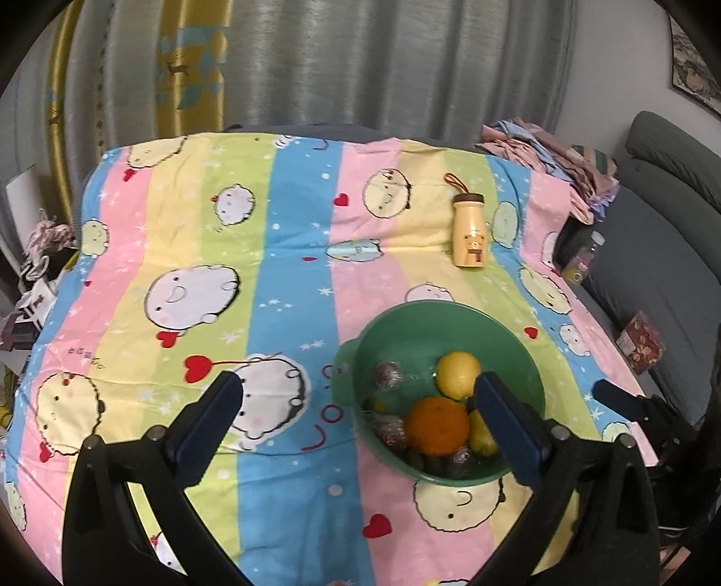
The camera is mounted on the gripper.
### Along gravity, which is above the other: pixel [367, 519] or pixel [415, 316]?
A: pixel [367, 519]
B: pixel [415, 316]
B: pixel [415, 316]

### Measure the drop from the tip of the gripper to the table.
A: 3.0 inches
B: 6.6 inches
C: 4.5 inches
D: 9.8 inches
B: 6.6 inches

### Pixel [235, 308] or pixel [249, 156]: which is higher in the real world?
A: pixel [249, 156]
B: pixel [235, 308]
A: pixel [249, 156]

